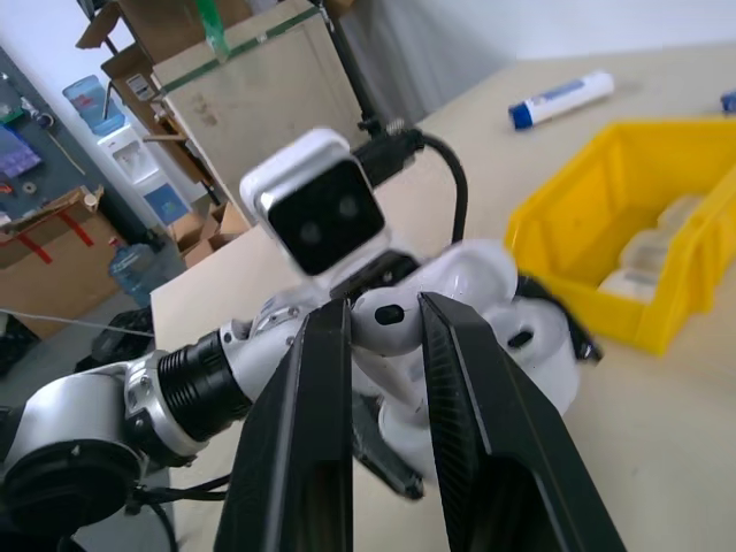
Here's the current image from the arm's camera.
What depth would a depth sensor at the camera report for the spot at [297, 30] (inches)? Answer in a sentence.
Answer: The distance between the lens and the spot at [297, 30] is 41 inches.
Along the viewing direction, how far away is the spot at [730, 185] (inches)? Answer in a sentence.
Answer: The distance from the camera to the spot at [730, 185] is 10 inches.
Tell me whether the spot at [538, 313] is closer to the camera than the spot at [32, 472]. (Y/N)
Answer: Y
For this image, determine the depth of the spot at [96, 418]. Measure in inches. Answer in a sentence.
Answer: Relative to the camera, the spot at [96, 418] sits at a depth of 9 inches.
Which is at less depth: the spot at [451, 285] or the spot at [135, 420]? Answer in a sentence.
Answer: Looking at the spot at [451, 285] and the spot at [135, 420], the camera sits closer to the spot at [451, 285].
